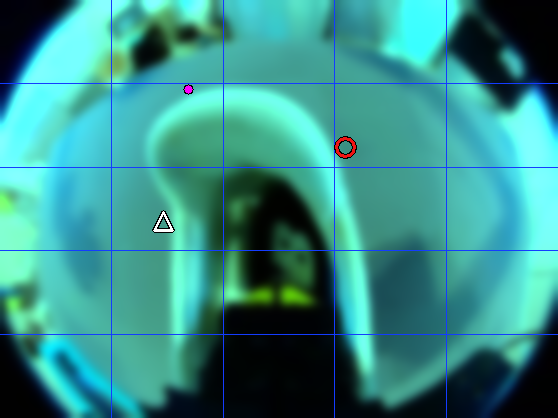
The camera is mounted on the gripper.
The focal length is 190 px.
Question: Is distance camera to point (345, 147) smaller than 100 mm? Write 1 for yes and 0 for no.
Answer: 0

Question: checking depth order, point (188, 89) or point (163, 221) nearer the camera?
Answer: Point (163, 221)

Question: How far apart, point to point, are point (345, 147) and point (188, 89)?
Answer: 205 mm

